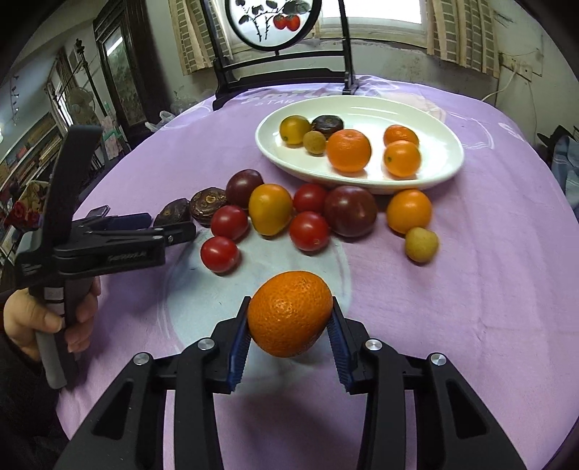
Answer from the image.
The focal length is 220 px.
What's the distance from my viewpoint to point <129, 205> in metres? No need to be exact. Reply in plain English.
0.27 metres.
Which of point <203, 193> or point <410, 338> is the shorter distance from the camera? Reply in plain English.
Point <410, 338> sits closer.
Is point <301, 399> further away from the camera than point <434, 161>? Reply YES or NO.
NO
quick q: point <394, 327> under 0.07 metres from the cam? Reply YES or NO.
NO
